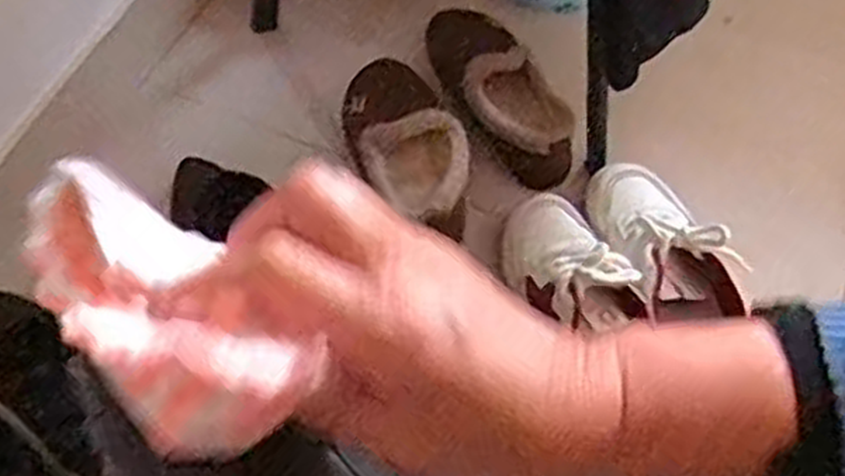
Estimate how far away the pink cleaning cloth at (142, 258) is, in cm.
30.3
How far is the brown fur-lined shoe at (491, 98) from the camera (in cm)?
101.9
